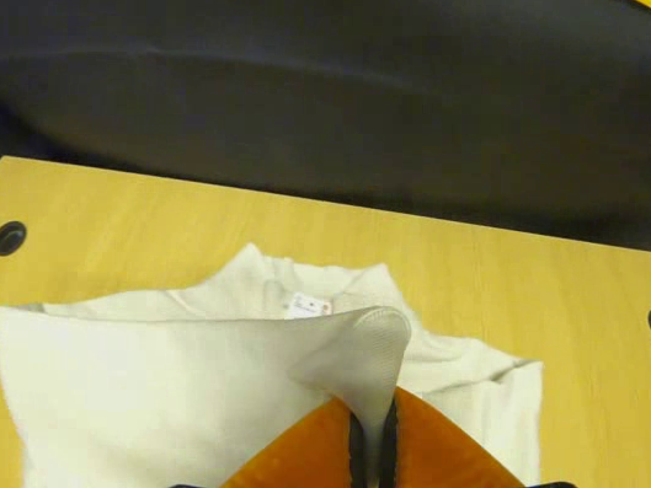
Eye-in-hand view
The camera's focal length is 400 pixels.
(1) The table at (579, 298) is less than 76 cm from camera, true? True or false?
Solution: true
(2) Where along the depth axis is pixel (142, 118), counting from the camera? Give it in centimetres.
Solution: 38.6 cm
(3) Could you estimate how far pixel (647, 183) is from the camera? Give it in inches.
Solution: 13.2 in
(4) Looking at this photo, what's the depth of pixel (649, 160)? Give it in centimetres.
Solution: 31.4 cm
